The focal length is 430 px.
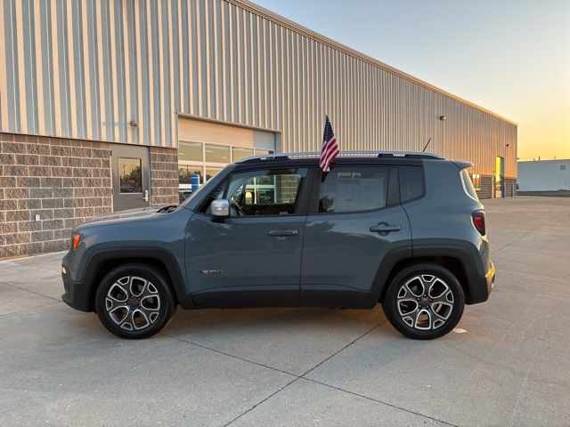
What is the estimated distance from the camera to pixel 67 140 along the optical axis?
975 centimetres

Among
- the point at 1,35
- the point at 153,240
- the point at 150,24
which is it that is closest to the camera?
the point at 153,240

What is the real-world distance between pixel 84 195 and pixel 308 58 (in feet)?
32.5

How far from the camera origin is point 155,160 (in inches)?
454

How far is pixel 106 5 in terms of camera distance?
10195mm

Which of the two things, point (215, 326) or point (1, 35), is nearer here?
point (215, 326)

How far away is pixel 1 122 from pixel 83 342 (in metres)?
6.53

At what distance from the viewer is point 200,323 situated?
15.7 ft

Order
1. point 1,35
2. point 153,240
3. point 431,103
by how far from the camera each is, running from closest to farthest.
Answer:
point 153,240
point 1,35
point 431,103

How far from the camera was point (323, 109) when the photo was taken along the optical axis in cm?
1722

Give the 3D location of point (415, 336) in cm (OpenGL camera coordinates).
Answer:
(128, -121, -420)

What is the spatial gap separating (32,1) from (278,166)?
26.0ft

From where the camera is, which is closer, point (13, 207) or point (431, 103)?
point (13, 207)

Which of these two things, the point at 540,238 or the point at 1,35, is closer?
the point at 1,35

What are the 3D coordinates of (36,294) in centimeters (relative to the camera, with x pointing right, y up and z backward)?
(-355, -116, -610)

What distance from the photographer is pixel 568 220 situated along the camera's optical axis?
17406mm

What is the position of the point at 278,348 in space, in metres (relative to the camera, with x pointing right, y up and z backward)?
(-0.06, -1.27, -4.04)

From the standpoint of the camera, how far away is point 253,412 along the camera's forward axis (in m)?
2.94

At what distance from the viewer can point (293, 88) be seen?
15641 mm

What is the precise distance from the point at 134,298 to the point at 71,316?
1.43 metres

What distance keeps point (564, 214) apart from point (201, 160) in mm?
17412

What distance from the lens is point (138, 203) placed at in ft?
37.0

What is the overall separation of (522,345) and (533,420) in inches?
56.8
